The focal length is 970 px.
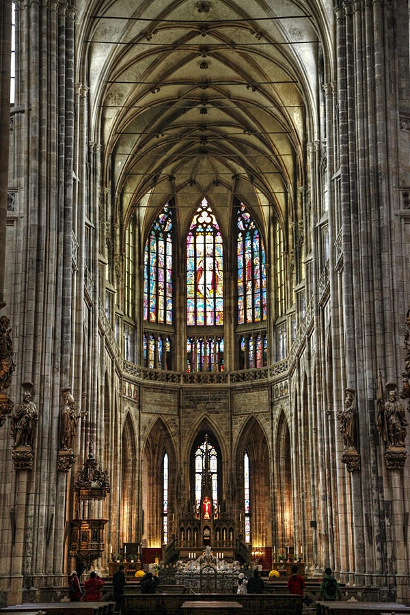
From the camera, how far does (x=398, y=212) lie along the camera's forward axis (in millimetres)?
26938

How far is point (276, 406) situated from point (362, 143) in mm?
25205

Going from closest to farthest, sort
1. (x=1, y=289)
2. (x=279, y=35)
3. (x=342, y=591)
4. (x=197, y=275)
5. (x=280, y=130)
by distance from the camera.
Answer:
(x=1, y=289) < (x=342, y=591) < (x=279, y=35) < (x=280, y=130) < (x=197, y=275)

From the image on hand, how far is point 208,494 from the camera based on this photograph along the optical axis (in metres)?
51.1

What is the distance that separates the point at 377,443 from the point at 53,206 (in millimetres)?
11187

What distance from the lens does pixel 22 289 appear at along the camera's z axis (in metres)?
25.9

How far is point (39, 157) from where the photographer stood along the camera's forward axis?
27125 mm

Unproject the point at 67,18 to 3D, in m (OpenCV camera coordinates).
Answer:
(-4.29, -9.02, 30.20)

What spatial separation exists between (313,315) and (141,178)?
1652 cm

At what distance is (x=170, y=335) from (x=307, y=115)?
17599 millimetres

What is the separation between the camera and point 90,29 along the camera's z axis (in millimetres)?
36375

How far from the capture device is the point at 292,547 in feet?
158

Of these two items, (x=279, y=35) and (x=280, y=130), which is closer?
(x=279, y=35)

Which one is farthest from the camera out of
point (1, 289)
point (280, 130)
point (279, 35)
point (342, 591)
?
point (280, 130)

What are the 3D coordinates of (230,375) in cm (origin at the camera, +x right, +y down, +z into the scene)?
(143, 379, 5397)

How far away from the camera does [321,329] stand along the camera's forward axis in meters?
37.7

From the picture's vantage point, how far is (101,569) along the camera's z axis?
4012 centimetres

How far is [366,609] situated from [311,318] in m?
22.7

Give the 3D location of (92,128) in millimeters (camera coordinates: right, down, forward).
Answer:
(-4651, -7422, 40094)

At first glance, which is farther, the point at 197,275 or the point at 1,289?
the point at 197,275

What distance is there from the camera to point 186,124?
4969cm

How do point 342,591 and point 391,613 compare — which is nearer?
point 391,613

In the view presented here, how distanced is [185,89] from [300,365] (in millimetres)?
14273
